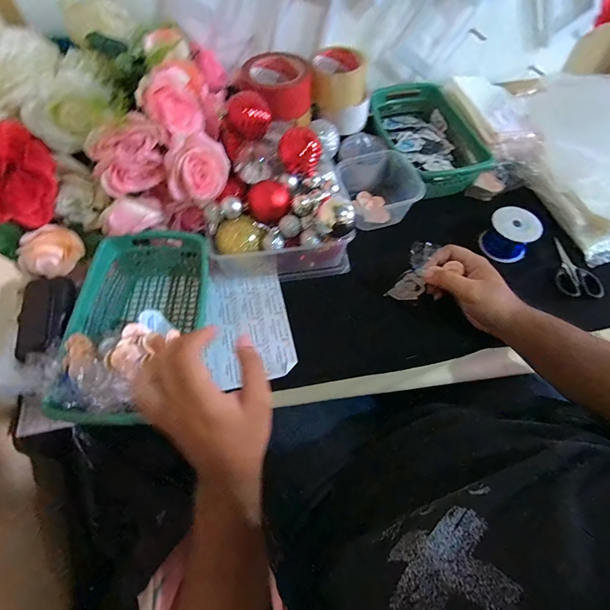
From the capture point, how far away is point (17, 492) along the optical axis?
39.5 centimetres

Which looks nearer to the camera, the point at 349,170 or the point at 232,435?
the point at 232,435

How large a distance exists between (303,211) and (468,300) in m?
0.239

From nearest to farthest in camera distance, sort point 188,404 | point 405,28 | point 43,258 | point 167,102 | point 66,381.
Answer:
1. point 188,404
2. point 66,381
3. point 167,102
4. point 43,258
5. point 405,28

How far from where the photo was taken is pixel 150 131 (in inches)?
15.30

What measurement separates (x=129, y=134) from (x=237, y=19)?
288 millimetres

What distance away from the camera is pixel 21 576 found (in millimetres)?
393

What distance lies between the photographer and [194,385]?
0.896 ft

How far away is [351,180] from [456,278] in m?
0.277

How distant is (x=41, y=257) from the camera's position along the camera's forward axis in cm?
43.8

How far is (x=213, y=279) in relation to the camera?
0.497 metres

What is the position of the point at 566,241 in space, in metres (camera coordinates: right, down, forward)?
(0.415, -0.101, 0.534)

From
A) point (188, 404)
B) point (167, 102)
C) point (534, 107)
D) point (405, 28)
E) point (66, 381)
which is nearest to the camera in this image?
point (188, 404)

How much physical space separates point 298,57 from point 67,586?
31.65 inches

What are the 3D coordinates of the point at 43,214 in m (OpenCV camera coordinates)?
(-0.322, -0.111, 0.423)

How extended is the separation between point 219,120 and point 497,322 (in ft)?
1.422

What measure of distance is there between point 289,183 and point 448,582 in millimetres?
443

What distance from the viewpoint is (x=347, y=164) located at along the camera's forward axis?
22.31 inches

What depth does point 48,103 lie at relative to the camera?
1.298 feet

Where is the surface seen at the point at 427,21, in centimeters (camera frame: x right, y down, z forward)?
(20.2, -46.3, 55.7)

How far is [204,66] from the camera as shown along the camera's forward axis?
49.9 centimetres

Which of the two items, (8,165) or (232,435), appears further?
(8,165)

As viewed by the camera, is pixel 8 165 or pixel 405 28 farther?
pixel 405 28
